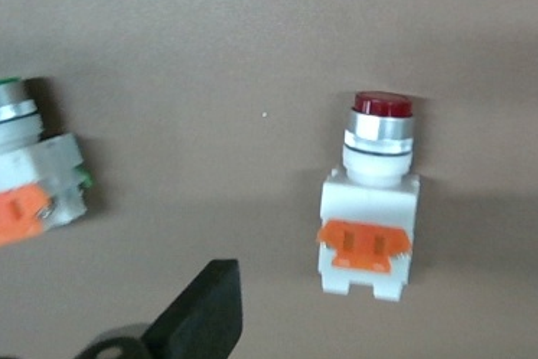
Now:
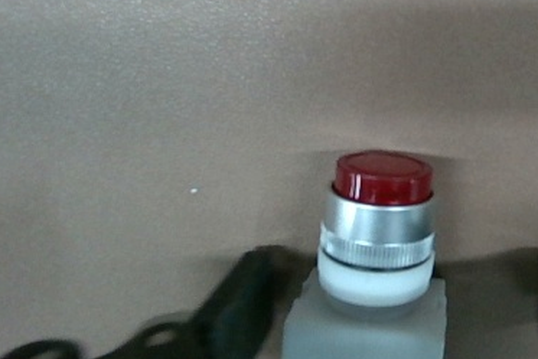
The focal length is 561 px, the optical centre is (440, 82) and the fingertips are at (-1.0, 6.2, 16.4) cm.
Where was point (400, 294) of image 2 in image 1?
[390, 170]
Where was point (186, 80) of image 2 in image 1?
[262, 44]
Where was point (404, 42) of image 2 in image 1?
[398, 26]
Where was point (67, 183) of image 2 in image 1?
[185, 108]
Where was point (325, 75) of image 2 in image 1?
[348, 44]
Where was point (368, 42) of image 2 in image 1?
[375, 25]
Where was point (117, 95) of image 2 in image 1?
[219, 54]
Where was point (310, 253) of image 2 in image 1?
[338, 157]
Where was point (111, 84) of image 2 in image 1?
[215, 46]
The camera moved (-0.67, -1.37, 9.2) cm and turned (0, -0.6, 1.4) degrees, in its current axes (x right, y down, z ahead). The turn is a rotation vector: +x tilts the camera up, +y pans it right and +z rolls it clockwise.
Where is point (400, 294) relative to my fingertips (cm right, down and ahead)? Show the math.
Match in image 1: (390, 170)
Lens distortion: small
Corrected for the turn = (390, 170) rotated by (0, 0.6, -1.4) degrees = (398, 171)
Disparity in y = 171 - 294 = -123 px
Pixels from centre = 171 - 82 = 89 px
Depth = (focal length * move down - pixels from centre * move ahead) / disparity = (561 * (-1.37) - 89 * 9.2) / (-123) = (-768.57 - 818.8) / (-123) = -1587.37 / (-123) = 12.9 cm
Right of the camera = (x - centre x) * depth / focal length = (400 - 440) * 12.9 / 561 = -0.9 cm
Down from the camera = (y - centre y) * depth / focal length = (294 - 82) * 12.9 / 561 = 4.9 cm
From the fingertips = (right, down, depth) - fingertips = (-0.9, 4.9, 12.9) - (-1.0, 6.2, 16.4) = (0.1, -1.3, -3.5) cm
Would the fingertips close on that exact spot? maybe
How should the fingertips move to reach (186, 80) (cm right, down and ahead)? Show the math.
Match in image 1: (262, 44)
Lens distortion: small
Corrected for the turn = (262, 44) rotated by (0, 0.6, -1.4) degrees = (268, 48)
Disparity in x = 268 - 186 = 82 px
Pixels from centre = 268 - 440 = -172 px
Depth = (focal length * move right - pixels from centre * move ahead) / disparity = (561 * (-0.67) - (-172) * 9.2) / 82 = (-375.87 - (-1582.4)) / 82 = 1206.53 / 82 = 14.7 cm
Right of the camera = (x - centre x) * depth / focal length = (186 - 440) * 14.7 / 561 = -6.7 cm
Down from the camera = (y - centre y) * depth / focal length = (80 - 82) * 14.7 / 561 = -0.1 cm
From the fingertips = (right, down, depth) - fingertips = (-6.7, -0.1, 14.7) - (-1.0, 6.2, 16.4) = (-5.7, -6.3, -1.7) cm
Would the fingertips close on that exact spot? no
